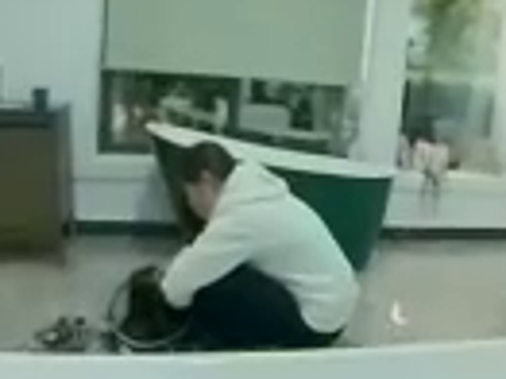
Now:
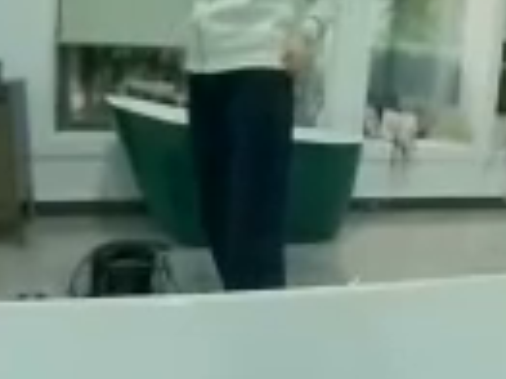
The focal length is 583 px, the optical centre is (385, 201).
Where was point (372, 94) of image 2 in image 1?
[406, 123]
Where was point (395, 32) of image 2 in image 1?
[431, 60]
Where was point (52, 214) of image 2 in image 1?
[92, 233]
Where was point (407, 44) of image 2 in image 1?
[442, 74]
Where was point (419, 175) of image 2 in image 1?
[449, 206]
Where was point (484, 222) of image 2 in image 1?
out of view
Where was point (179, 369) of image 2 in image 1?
out of view
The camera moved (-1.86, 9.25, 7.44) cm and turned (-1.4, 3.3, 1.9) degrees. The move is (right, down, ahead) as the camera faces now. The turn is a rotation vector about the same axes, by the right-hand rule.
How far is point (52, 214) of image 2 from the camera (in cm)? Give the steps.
Same point in image 1: (92, 233)
Lens distortion: too large to triangulate
Depth: about 293.9 cm
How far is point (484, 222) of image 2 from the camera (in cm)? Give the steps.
Same point in image 1: out of view, so can't triangulate
Depth: about 363.4 cm
